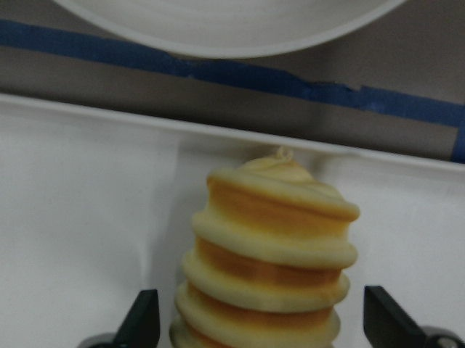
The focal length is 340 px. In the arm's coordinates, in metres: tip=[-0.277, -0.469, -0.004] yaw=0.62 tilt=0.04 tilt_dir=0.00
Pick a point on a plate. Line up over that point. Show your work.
Plate: pixel (197, 28)
Where the gripper would land: (258, 295)
Gap right in the picture ≈ -0.022 m
Gap up in the picture ≈ 0.115 m
Picture right, in the arm's axes = (cos(yaw), sin(yaw)) = (cos(0.62), sin(0.62)) = (0.814, 0.581)
Picture up, in the arm's axes = (-sin(yaw), cos(yaw)) = (-0.581, 0.814)
Move = gap right × picture right + gap up × picture up = -0.022 × (0.814, 0.581) + 0.115 × (-0.581, 0.814) = (-0.085, 0.081) m
New position = tip + move = (-0.277, -0.469) + (-0.085, 0.081) = (-0.362, -0.388) m
Distance to move = √((-0.085)² + 0.081²) = 0.117 m
Lined up already (within 0.02 m)? 0.117 ≥ 0.02, so no
